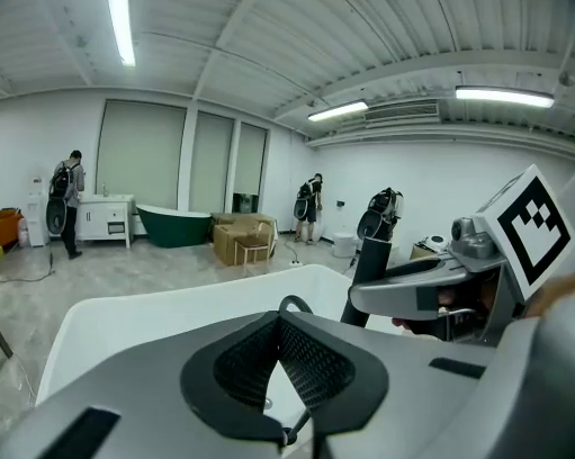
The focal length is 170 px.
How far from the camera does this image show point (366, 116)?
2.586 m

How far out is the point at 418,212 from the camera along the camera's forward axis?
109.67 inches

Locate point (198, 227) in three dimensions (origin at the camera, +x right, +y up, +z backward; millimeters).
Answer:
(-1530, 26, -2708)

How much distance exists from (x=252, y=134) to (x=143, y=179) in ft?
8.050

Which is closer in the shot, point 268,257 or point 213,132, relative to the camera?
point 268,257

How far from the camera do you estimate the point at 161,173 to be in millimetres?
2598

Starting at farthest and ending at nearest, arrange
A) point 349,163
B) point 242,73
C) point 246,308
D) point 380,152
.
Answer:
1. point 349,163
2. point 380,152
3. point 242,73
4. point 246,308

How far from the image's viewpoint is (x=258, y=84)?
2.293 m

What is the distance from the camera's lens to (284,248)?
11.063ft

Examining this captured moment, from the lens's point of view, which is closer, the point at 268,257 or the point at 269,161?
the point at 268,257

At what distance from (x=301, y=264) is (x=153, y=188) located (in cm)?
301.2

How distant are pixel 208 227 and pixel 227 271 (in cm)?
131.6

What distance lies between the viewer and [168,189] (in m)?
2.756

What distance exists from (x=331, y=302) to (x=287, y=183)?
3487mm

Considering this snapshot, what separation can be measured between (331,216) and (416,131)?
261.8 cm

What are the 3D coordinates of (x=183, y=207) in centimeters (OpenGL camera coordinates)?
(-199.7, 42.3, -293.8)

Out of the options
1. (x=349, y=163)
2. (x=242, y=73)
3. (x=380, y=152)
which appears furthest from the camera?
(x=349, y=163)

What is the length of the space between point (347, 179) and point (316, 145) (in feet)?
4.597

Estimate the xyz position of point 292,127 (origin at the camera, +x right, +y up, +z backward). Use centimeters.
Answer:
(12.8, 234.5, -356.1)

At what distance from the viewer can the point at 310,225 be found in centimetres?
382.5

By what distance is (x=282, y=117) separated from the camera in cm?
310.1

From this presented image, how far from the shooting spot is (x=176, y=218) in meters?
2.324

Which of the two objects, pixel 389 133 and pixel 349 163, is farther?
pixel 349 163
